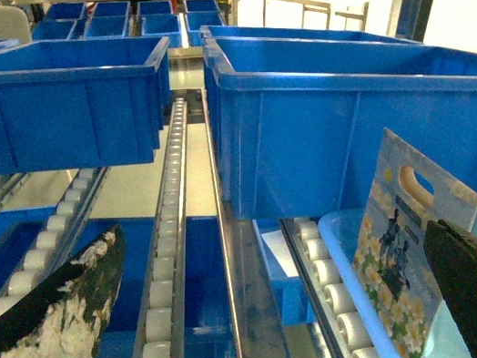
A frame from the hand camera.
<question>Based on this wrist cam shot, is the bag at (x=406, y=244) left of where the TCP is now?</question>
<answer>no</answer>
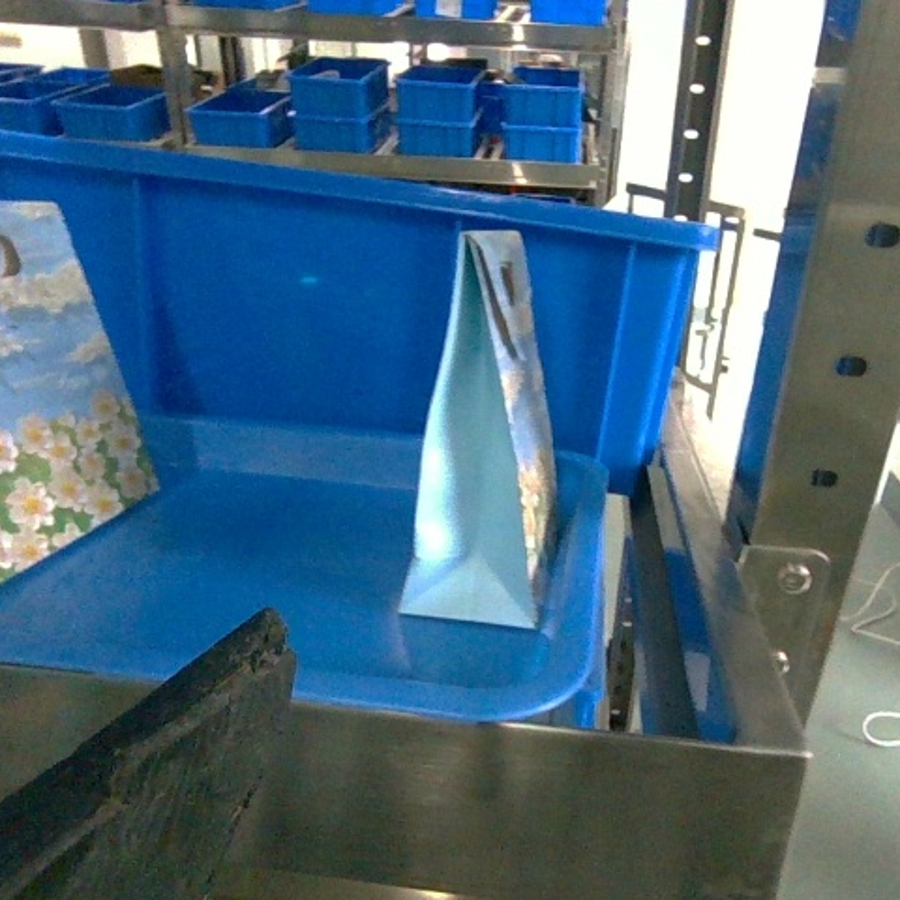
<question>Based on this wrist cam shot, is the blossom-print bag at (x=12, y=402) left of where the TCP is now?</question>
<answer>yes</answer>
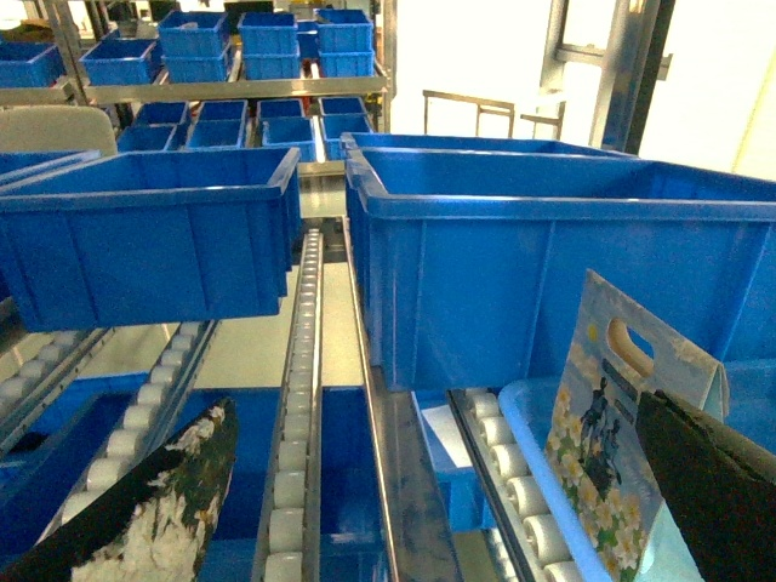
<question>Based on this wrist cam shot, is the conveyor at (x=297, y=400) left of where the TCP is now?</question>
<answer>yes</answer>
